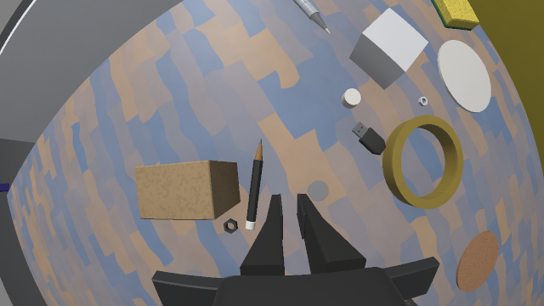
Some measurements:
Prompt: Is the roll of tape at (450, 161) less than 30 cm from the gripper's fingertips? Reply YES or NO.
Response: YES

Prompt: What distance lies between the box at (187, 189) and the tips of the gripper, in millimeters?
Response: 68 mm

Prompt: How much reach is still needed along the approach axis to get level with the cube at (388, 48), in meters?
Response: 0.049 m

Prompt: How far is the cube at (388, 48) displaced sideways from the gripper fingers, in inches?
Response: 3.6 in to the right

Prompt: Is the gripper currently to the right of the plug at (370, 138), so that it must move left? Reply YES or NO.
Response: NO

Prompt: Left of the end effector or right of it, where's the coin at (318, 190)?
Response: Right

